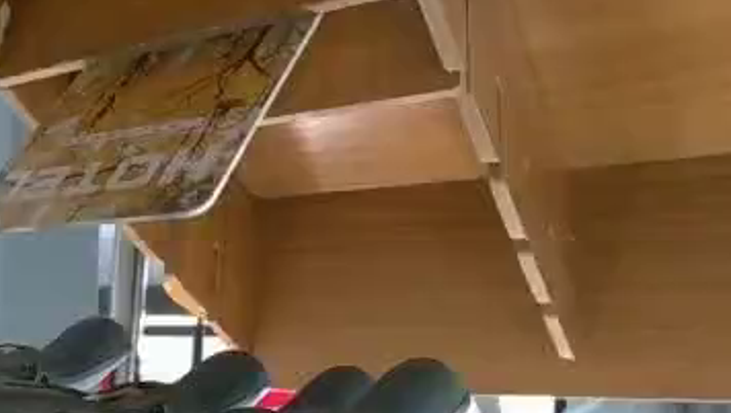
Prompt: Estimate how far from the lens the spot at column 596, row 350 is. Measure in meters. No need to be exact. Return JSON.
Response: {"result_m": 0.24}

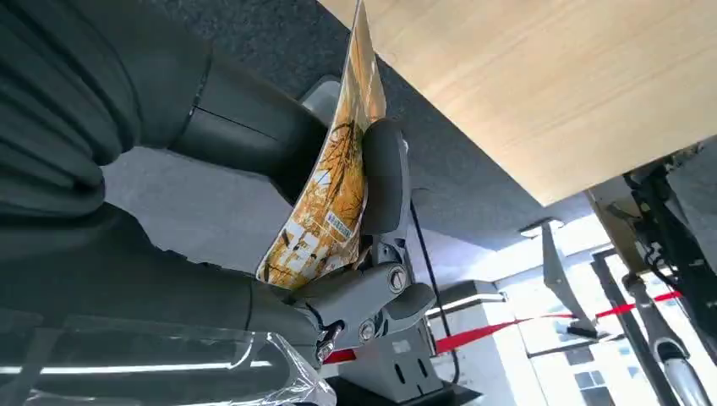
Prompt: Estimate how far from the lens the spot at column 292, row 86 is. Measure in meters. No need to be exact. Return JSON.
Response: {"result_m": 1.19}

